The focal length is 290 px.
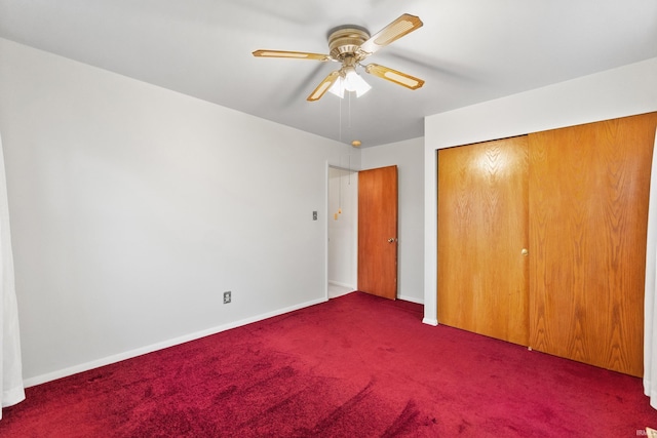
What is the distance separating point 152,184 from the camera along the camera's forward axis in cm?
257

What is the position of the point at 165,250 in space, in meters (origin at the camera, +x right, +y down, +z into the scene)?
(-1.51, 0.30, 2.65)

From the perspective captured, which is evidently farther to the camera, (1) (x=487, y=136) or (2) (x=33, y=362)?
(1) (x=487, y=136)

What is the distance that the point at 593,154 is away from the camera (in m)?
2.35

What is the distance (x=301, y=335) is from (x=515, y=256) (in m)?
2.26

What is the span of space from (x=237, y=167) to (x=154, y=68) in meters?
1.16

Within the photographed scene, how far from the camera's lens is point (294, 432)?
5.28 ft

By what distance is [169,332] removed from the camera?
267 cm

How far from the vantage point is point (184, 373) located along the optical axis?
2.21 m

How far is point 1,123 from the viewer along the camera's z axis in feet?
6.32

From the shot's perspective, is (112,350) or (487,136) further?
(487,136)

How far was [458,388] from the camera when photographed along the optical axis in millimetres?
2037

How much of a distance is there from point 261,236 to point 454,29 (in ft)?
8.69

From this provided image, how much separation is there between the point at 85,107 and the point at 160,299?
1.70 meters

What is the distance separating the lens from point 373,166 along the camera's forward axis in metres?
4.64

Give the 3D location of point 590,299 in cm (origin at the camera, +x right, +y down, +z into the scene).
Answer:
(216, 66, 235)

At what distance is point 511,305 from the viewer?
278 centimetres

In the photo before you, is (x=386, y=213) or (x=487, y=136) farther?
(x=386, y=213)

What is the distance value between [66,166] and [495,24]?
3130 millimetres

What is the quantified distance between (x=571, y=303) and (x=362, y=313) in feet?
6.85

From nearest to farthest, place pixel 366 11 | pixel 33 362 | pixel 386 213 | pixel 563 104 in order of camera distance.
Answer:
pixel 366 11 < pixel 33 362 < pixel 563 104 < pixel 386 213

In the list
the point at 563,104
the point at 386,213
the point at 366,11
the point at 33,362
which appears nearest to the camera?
the point at 366,11

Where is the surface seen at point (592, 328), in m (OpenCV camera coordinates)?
(2.17, 0.90, 2.34)
